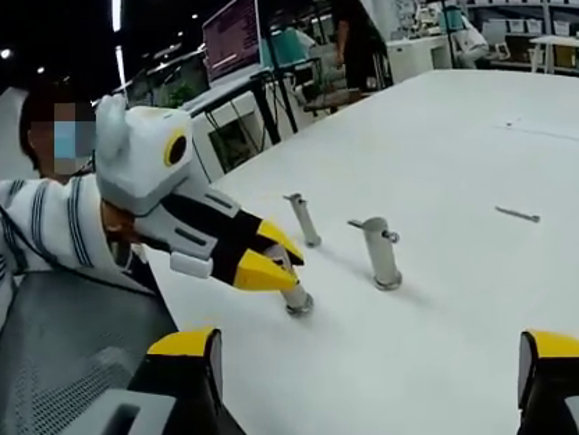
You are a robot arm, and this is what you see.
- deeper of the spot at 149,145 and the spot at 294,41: The spot at 294,41
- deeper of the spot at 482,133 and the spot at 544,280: The spot at 482,133
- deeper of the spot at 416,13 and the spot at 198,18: The spot at 198,18
